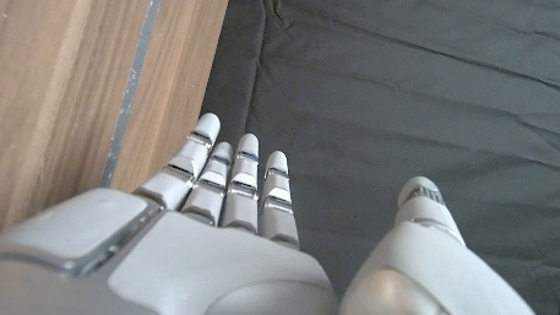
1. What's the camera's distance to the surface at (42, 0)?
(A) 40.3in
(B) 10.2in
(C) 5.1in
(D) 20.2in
C
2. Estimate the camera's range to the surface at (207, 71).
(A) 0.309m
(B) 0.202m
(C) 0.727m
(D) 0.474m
D
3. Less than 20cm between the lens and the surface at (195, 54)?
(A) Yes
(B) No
B
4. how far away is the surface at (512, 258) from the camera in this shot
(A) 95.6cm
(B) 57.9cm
B
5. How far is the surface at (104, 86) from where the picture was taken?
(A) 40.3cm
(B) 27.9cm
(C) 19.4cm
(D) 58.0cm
C
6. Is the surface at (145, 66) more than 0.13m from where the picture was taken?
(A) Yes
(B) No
A
